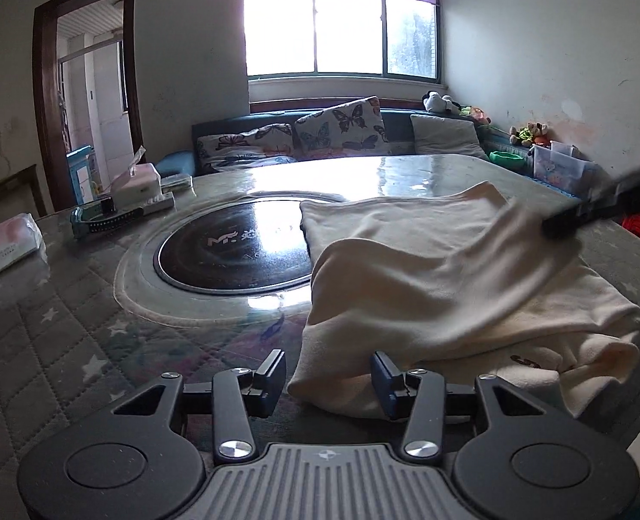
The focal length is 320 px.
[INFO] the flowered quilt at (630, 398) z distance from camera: can't see any flowered quilt
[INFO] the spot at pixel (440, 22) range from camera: 2.53 metres
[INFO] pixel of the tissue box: (136, 180)
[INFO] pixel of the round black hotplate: (237, 253)
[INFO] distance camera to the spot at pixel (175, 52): 1.63 metres
